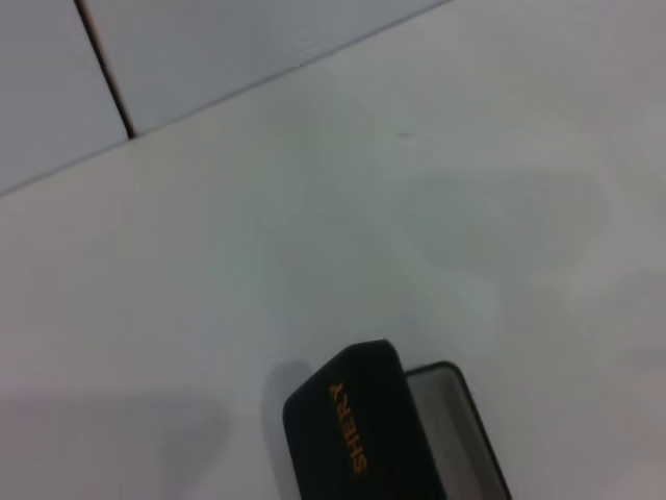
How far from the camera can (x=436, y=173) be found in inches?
13.28

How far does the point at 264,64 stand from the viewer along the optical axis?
13.44 inches

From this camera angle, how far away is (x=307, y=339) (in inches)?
11.51

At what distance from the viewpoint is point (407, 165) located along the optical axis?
33.9 centimetres

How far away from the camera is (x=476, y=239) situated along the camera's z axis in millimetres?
321

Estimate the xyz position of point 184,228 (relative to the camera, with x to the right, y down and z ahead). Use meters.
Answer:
(-0.070, -0.012, 0.315)

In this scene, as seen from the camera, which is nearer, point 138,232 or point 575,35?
point 138,232

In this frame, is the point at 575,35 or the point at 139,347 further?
the point at 575,35

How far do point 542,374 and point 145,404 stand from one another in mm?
178

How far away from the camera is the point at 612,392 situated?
0.289m

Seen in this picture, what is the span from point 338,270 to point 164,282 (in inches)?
3.27

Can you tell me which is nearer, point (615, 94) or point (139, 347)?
point (139, 347)

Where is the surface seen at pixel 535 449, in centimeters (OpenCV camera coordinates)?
(9.0, 8.5, 27.5)

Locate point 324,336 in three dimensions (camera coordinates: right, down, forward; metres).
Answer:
(-0.001, 0.039, 0.293)

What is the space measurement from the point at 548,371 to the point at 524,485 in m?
0.053

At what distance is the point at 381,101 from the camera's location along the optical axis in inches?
14.03

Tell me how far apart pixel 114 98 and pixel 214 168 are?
0.190 feet

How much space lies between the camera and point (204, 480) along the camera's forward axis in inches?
10.34

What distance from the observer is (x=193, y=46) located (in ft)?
1.005

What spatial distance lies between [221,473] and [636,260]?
0.224 m

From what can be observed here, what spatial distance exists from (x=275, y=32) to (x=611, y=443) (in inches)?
9.94
